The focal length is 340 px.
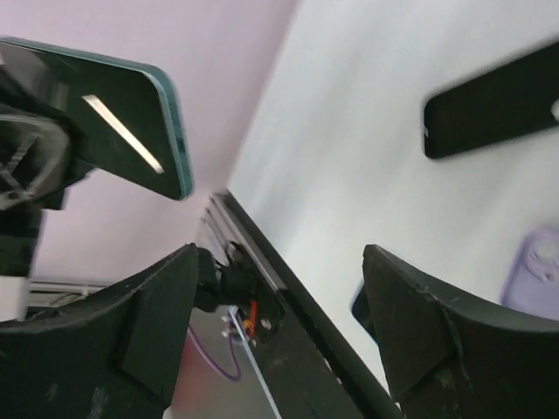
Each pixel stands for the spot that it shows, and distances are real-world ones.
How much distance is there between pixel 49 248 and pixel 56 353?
2.645 feet

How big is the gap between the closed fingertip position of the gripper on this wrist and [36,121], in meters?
0.187

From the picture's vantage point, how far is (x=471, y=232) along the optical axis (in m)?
0.310

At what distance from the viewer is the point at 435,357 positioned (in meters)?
0.079

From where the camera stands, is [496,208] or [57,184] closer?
[57,184]

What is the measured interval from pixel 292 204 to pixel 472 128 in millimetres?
294

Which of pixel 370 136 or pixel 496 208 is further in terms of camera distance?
pixel 370 136

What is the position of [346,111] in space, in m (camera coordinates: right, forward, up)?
(0.090, 0.491, 0.145)

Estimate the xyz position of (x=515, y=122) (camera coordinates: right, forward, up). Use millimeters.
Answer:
(200, 291, 77)

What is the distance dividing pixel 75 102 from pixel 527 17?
37.5 cm

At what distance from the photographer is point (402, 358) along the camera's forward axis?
0.333 ft

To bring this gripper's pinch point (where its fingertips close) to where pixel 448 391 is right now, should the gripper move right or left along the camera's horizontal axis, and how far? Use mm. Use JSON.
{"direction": "right", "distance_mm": 37}

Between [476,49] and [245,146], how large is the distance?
48.9 cm

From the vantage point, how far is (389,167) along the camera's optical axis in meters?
0.404

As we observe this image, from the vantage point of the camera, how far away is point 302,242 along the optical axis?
51.4cm

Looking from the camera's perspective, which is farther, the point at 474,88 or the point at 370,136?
the point at 370,136

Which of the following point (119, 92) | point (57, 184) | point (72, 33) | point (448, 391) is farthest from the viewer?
point (72, 33)

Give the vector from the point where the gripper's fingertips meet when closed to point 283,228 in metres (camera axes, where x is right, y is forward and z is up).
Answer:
(0.001, 0.415, -0.010)

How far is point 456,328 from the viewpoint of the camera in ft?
0.227

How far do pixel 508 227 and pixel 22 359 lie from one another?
328mm

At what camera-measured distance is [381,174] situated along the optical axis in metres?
0.413

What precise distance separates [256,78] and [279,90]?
90mm

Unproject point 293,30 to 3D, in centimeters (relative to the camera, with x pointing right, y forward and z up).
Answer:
(2.1, 67.2, 36.0)

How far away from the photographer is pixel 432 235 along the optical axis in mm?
341

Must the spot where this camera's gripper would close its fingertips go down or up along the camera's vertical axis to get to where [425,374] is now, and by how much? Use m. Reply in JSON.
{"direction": "down", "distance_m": 0.024}

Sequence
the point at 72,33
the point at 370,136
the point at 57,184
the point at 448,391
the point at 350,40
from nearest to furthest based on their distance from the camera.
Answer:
the point at 448,391, the point at 57,184, the point at 370,136, the point at 350,40, the point at 72,33

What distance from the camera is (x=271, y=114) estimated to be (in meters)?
0.677
